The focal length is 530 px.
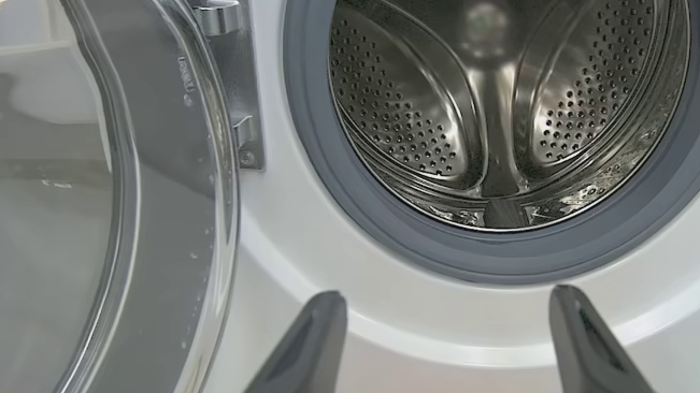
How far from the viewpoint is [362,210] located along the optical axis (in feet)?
1.32

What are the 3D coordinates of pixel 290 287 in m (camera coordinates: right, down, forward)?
(-0.045, 0.071, 0.428)

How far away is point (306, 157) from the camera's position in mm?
390

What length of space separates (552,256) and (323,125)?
209mm

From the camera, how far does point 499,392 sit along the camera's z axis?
46.0 cm

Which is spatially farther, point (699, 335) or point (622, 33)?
point (622, 33)

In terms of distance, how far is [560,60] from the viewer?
62.2cm

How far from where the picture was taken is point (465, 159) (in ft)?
2.27

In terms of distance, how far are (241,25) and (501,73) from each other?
0.39 metres

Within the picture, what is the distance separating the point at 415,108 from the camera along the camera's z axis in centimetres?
66.7

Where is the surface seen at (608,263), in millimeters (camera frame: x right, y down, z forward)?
(210, 56, 410)

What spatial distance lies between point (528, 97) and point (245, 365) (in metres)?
0.45

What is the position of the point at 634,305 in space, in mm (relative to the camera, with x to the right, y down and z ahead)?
(240, 94, 417)

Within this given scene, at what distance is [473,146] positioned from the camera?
2.262 ft

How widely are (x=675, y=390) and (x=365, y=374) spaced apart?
0.28 meters

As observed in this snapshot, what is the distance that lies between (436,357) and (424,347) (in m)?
0.01

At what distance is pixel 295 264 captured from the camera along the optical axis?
16.97 inches

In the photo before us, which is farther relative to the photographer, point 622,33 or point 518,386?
point 622,33

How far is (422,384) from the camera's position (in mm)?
465

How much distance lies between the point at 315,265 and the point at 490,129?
1.149ft
